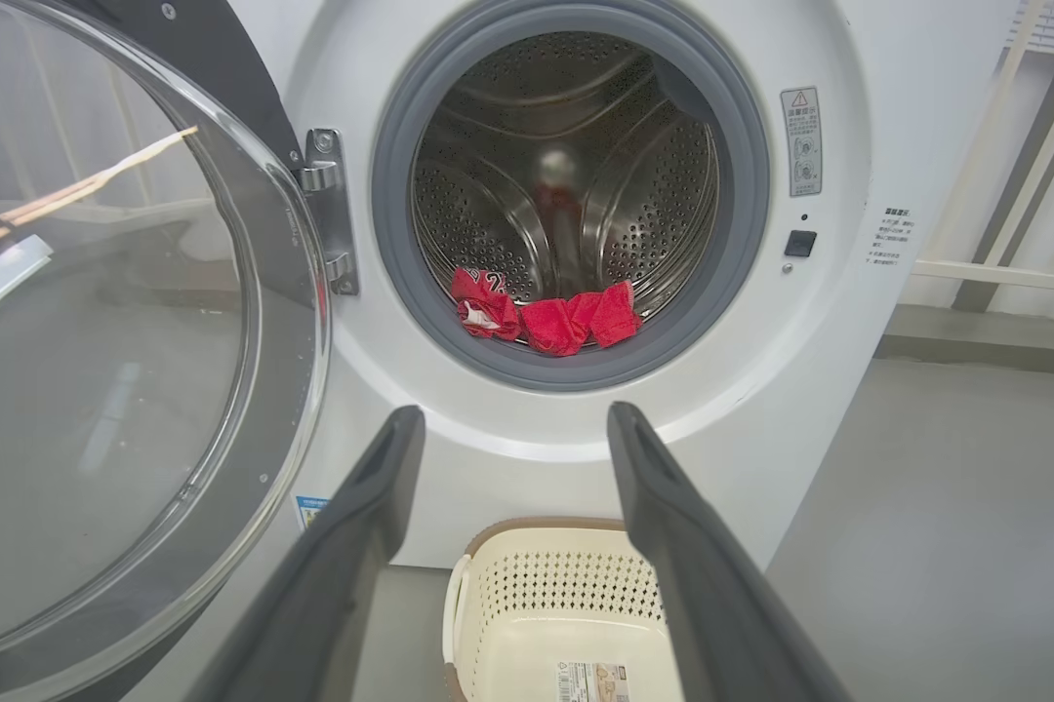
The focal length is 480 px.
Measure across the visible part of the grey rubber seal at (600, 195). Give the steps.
Physical size ≈ 33.8 cm
Edge pixels: (373, 195), (769, 195)
Size in the image = 769 - 373 = 396 px
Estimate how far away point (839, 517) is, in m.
0.792
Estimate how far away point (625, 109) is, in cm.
66.2
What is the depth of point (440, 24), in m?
0.346
